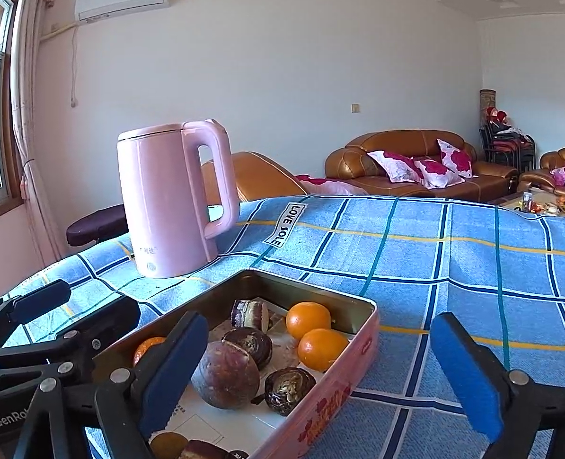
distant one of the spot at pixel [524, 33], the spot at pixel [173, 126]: the spot at pixel [524, 33]
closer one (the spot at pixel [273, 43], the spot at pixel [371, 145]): the spot at pixel [273, 43]
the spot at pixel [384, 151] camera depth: 2.3 meters
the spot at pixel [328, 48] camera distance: 2.3 meters
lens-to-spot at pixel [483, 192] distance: 2.2 meters
